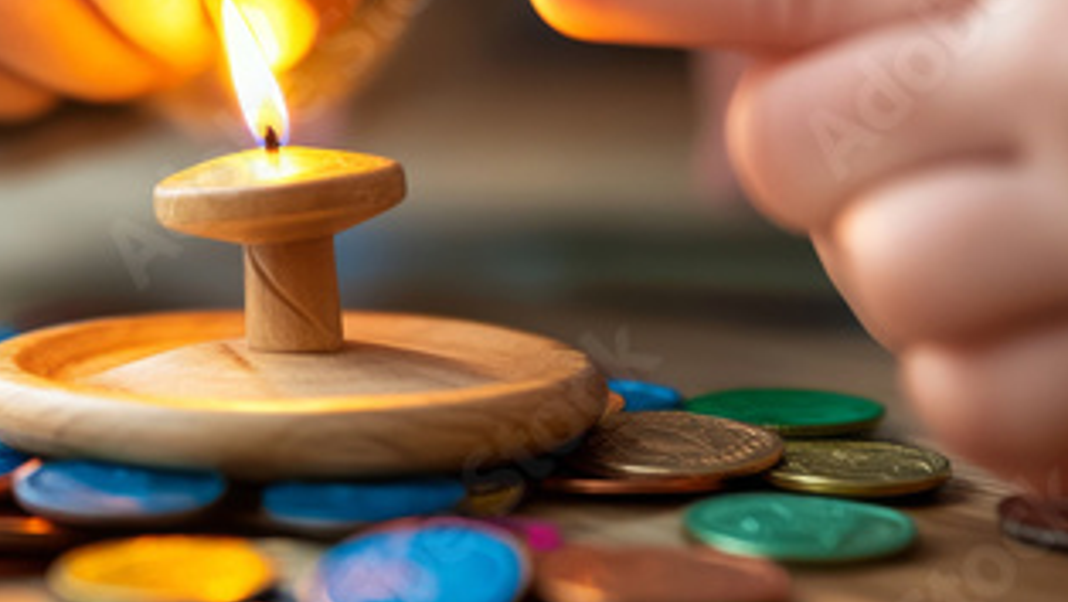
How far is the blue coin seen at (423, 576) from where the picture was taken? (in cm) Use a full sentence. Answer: The image puts the blue coin seen at (423, 576) at a depth of 24.7 cm.
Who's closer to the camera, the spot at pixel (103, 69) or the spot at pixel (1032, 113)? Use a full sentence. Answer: In this photo, of the spot at pixel (103, 69) and the spot at pixel (1032, 113), the one closer to the camera is the spot at pixel (1032, 113).
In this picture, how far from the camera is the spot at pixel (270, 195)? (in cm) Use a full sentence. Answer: The distance from the camera to the spot at pixel (270, 195) comes out to 28.3 cm.
